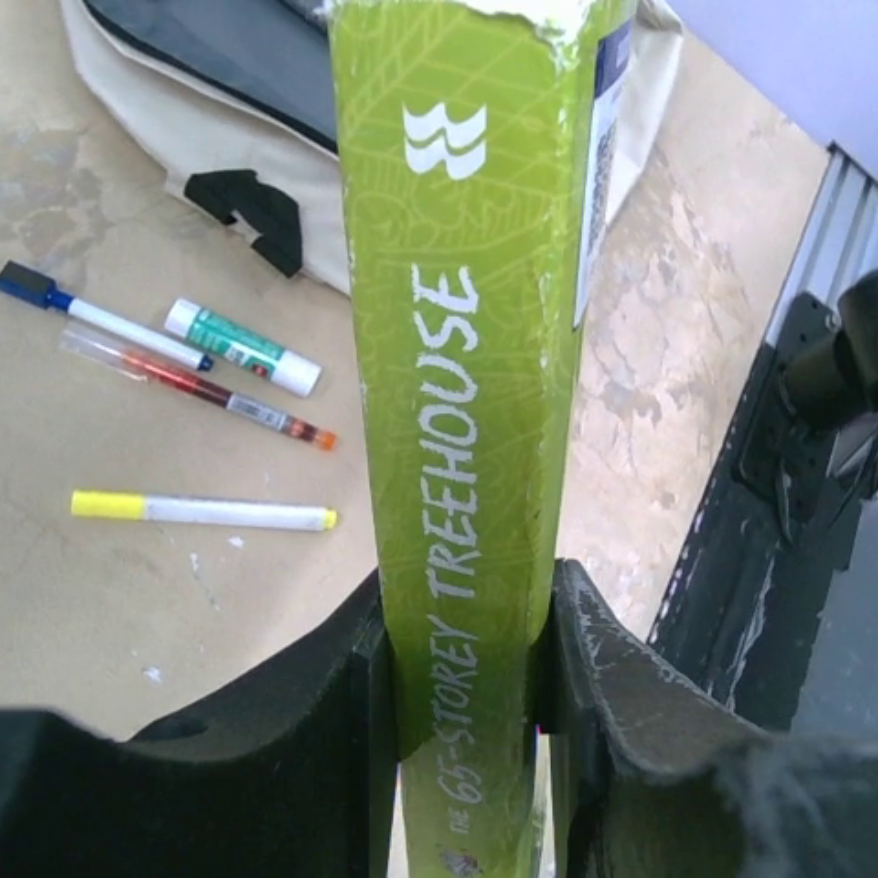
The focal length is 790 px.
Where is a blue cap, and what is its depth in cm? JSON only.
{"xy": [28, 284], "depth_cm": 38.0}
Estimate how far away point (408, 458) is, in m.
0.09
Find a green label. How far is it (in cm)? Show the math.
Position in the image: (244, 344)
Endpoints: (193, 324), (275, 364)
Size in the image = √((275 − 193)² + (364 − 324)²) = 91 px
Real size ≈ 4.5 cm
Distance from the camera = focal length × real size ÷ size in the image = 790 × 4.5 ÷ 91 = 39.1 cm
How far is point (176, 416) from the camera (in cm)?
40.0
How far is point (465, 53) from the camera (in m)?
0.07
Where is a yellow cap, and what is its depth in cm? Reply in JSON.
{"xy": [108, 505], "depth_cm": 36.4}
